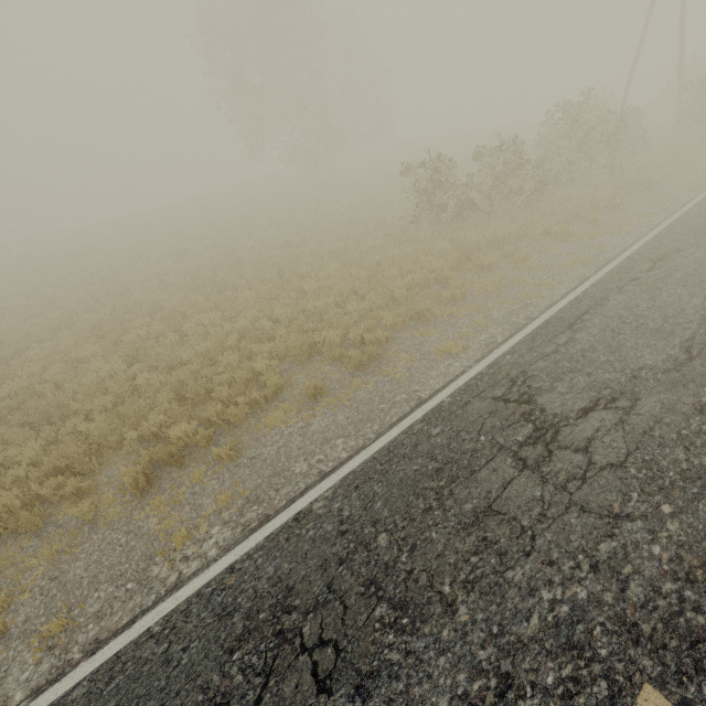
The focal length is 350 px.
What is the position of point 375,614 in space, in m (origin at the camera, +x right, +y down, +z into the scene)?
(0.23, 2.66, 3.59)

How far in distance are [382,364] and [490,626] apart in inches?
192

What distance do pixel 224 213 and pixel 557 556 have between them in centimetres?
3002

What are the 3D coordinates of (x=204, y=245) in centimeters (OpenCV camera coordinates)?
(-828, -600, 1970)

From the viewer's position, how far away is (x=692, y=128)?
19859 mm

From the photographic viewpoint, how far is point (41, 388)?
9.30 m

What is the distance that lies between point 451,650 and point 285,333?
706 cm

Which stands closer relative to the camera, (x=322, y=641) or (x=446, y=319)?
(x=322, y=641)

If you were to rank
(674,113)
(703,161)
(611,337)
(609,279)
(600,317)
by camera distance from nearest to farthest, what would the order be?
(611,337) < (600,317) < (609,279) < (703,161) < (674,113)

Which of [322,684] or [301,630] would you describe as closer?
[322,684]

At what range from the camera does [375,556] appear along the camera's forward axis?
408cm

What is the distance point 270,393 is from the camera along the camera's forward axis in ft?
23.0

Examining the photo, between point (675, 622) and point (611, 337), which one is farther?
point (611, 337)

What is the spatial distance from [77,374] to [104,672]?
8668 mm

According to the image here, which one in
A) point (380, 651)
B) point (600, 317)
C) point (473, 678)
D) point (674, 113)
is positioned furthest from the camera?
point (674, 113)

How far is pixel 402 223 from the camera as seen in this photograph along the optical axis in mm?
14562

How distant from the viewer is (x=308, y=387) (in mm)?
7035

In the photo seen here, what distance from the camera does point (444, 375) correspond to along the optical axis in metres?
6.81

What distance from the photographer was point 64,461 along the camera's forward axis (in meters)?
6.50

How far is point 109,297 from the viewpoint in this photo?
15109 millimetres

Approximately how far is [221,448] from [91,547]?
2202 millimetres
